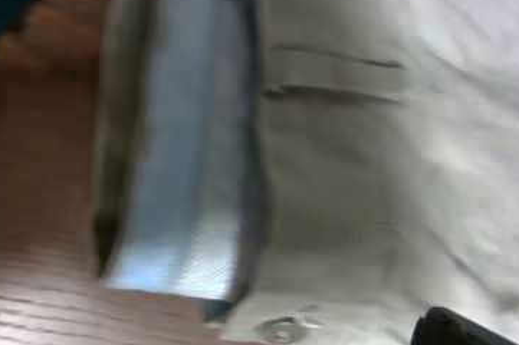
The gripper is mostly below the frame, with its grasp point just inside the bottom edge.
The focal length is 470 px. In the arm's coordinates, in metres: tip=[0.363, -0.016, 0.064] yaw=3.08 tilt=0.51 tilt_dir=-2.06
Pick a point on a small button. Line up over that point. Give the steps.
Small button: at (282, 332)
Where the gripper would land: (160, 284)
Gap right in the picture ≈ 0.039 m
Gap up in the picture ≈ -0.018 m
Picture right, in the arm's axes = (cos(yaw), sin(yaw)) = (cos(3.08), sin(3.08)) = (-0.998, 0.062)
Picture up, in the arm's axes = (-sin(yaw), cos(yaw)) = (-0.062, -0.998)
Move = gap right × picture right + gap up × picture up = 0.039 × (-0.998, 0.062) + (-0.018) × (-0.062, -0.998) = (-0.038, 0.020) m
Target = tip + move = (0.363, -0.016) + (-0.038, 0.020) = (0.325, 0.004) m
Distance to move = √((-0.038)² + 0.020²) = 0.043 m
Lined up already (within 0.02 m)? 0.043 ≥ 0.02, so no
